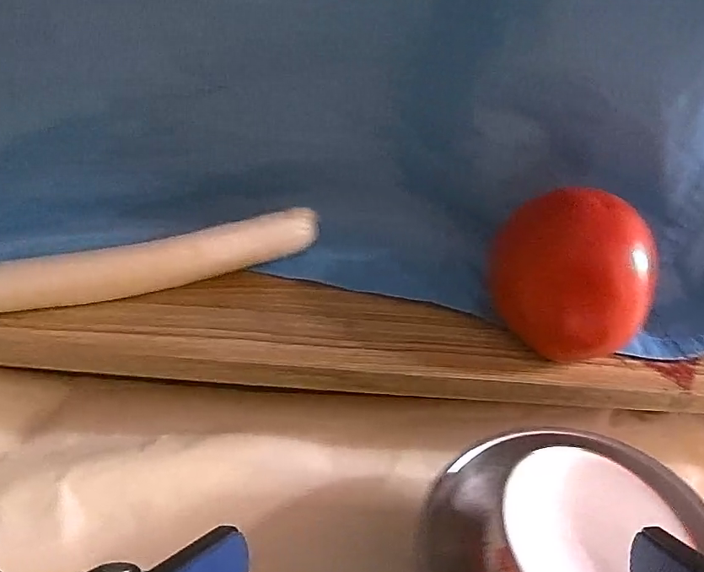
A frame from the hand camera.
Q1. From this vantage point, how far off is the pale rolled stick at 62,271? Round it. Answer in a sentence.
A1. The pale rolled stick at 62,271 is at a depth of 9 inches.

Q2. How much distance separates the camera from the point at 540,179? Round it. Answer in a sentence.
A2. Seen from the camera, the point at 540,179 lies at a depth of 11 inches.

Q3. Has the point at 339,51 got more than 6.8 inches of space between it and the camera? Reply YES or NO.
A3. YES

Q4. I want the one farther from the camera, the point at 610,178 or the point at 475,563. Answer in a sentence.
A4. Of the point at 610,178 and the point at 475,563, the one farther from the camera is the point at 610,178.

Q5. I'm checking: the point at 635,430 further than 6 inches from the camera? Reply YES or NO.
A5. YES

